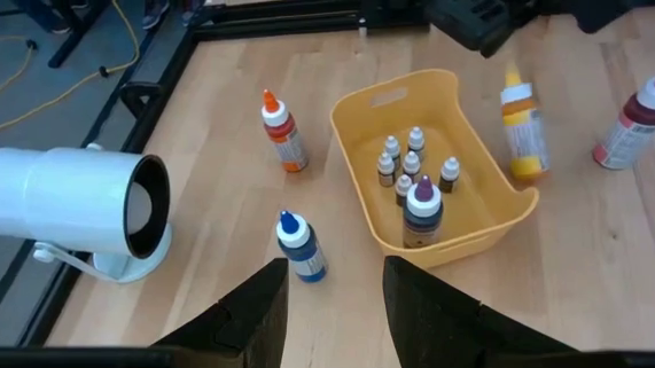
Prompt: If a divider is placed between the blue-capped bottle @ 302,248 and the dark red bottle @ 636,126, on which side of it in the image does the blue-capped bottle @ 302,248 end up, left or right?
Response: Left

Prompt: If you reflected this image in a mirror held along its side edge, would the reflection show the blue-capped bottle @ 302,248 to the right or left of the dark red bottle @ 636,126?
Response: Right

